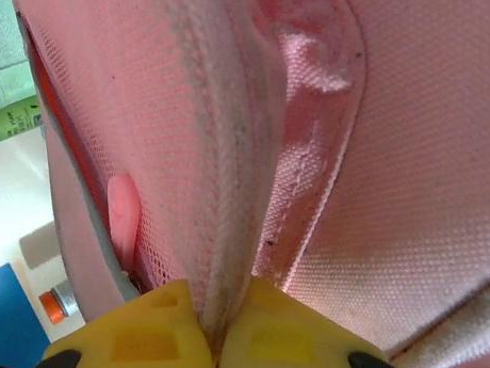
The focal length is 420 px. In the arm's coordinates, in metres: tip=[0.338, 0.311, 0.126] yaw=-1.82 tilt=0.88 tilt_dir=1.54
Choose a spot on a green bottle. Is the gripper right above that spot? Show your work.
Green bottle: pixel (2, 121)
Where the gripper would land: (281, 251)
Gap right in the image ≈ -0.412 m
Gap up in the image ≈ -0.166 m, after correcting for the viewing angle (in raw pixels, the point is above the landing spot)
Image right, in the arm's axes = (cos(yaw), sin(yaw)) = (cos(-1.82), sin(-1.82)) = (-0.247, -0.969)
Image up, in the arm's axes = (-sin(yaw), cos(yaw)) = (0.969, -0.247)
Move = gap right · image right + gap up · image up = -0.412 · (-0.247, -0.969) + (-0.166) · (0.969, -0.247) = (-0.059, 0.440) m
Goal = tip + move = (0.338, 0.311) + (-0.059, 0.440) = (0.279, 0.751) m
Length of the move = √((-0.059)² + 0.440²) = 0.444 m
Lined up (within 0.02 m)? 0.444 ≥ 0.02, so no
